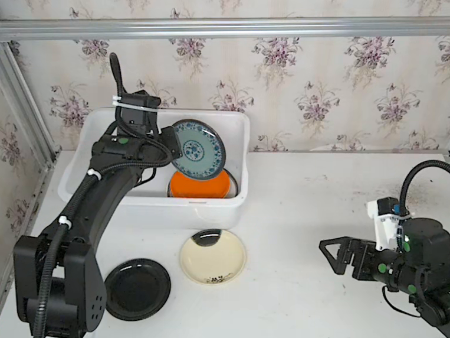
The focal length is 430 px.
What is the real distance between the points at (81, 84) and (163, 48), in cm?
24.6
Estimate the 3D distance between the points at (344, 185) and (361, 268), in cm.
48.6
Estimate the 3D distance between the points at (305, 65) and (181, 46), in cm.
31.9
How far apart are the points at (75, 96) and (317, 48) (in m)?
0.65
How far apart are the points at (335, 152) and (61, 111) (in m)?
0.79
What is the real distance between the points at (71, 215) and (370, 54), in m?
0.85
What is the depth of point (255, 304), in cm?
95.1
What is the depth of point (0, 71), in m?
1.02
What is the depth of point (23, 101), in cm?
108.8
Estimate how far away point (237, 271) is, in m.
0.97
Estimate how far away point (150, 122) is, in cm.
74.8
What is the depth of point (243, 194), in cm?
95.1
